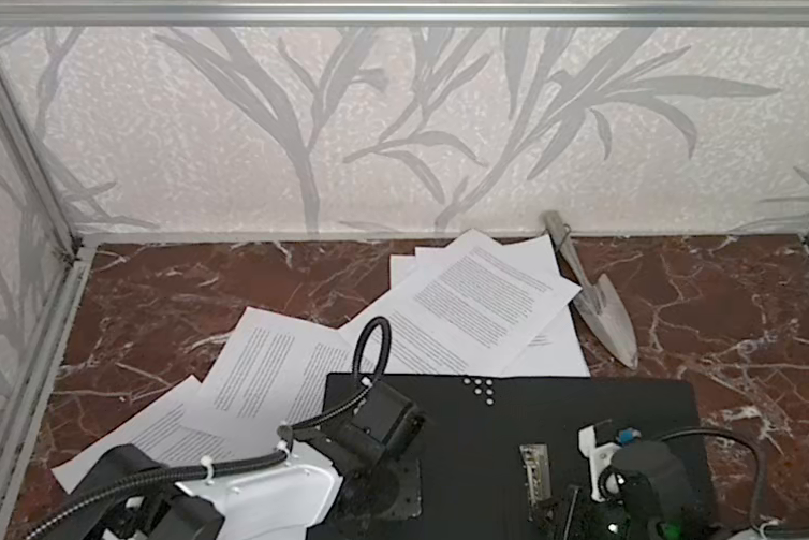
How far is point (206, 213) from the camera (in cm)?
124.3
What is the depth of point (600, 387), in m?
1.075
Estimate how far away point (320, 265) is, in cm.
121.5
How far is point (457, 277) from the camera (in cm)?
118.8
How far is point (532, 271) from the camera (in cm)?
119.0
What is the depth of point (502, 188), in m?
1.216
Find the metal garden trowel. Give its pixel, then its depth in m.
(597, 296), 1.161 m
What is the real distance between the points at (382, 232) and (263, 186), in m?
0.200
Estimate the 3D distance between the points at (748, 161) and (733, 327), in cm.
25.7
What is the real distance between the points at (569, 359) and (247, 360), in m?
0.447
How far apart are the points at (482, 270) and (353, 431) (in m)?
0.503
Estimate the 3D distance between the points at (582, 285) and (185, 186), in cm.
61.6
